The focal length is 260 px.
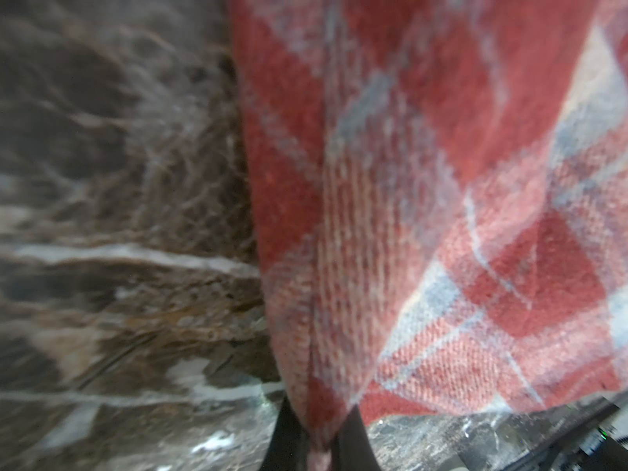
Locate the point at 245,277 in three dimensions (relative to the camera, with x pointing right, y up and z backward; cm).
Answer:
(-1.9, -1.1, -7.5)

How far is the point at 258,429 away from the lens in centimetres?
9.8

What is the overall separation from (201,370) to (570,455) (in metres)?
0.517

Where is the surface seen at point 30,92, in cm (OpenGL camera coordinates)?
(-4.9, 2.3, -4.6)

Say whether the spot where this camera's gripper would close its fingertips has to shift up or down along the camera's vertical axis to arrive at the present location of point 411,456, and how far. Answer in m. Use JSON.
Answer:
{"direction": "down", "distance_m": 0.079}

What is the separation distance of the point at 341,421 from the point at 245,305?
0.039 m

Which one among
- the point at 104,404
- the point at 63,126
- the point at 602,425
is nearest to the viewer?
the point at 63,126

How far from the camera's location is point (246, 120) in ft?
0.194

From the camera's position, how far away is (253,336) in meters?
0.083

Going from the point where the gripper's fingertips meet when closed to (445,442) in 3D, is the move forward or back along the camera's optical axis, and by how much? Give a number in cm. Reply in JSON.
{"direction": "forward", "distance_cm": 8.6}

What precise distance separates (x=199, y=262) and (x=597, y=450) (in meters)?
0.564

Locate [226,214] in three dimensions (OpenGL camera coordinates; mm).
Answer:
(-22, 5, -66)

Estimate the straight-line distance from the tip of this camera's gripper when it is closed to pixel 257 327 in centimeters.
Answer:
3.2

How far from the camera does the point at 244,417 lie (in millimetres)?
93

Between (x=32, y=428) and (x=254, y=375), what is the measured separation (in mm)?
54

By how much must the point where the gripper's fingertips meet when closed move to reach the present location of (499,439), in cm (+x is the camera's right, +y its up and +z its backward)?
(16.3, -11.7, -13.6)

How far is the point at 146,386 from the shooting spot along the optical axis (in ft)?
0.241

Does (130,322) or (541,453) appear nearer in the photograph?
(130,322)

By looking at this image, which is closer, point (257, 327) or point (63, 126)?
point (63, 126)

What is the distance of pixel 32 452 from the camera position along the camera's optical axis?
67 mm

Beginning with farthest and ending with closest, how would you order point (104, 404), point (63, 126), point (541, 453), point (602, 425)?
1. point (602, 425)
2. point (541, 453)
3. point (104, 404)
4. point (63, 126)

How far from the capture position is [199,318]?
0.073 m

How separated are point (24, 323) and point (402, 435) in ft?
0.554

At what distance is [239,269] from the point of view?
7.3 centimetres

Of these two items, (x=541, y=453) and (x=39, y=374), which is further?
(x=541, y=453)

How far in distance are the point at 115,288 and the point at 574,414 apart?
1.616 ft

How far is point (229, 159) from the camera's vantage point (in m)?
0.062
